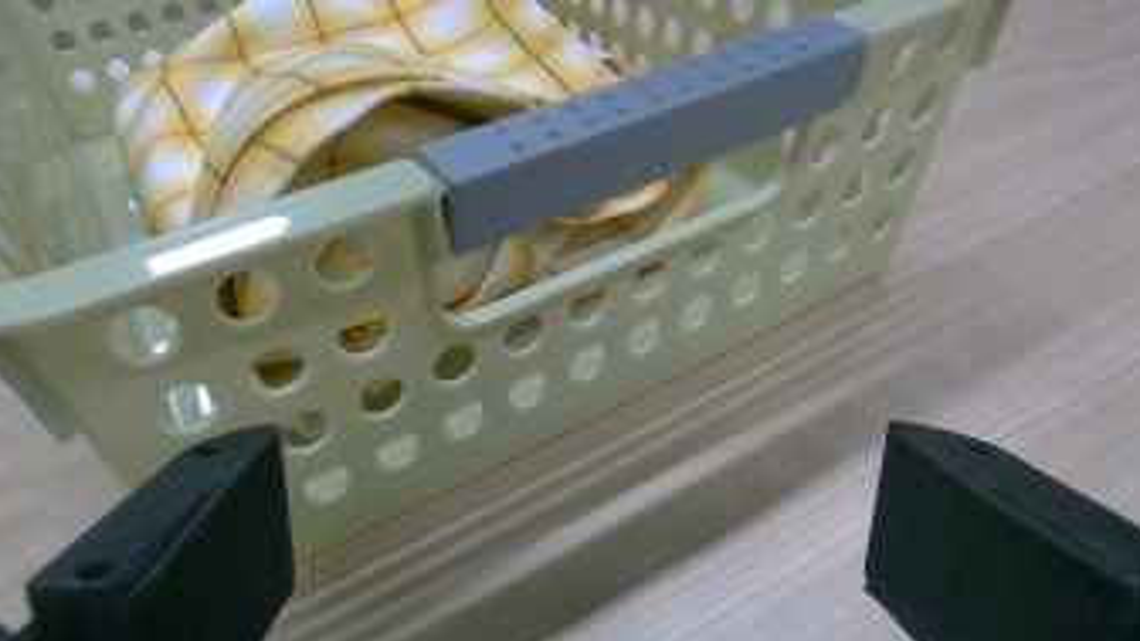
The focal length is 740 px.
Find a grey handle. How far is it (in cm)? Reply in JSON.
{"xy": [544, 161], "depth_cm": 10.3}
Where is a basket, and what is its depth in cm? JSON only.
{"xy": [79, 300], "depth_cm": 8.5}
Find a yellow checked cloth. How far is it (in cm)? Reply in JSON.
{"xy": [310, 89], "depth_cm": 15.9}
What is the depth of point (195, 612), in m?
0.07
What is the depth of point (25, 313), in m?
0.08
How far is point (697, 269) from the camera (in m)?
0.16
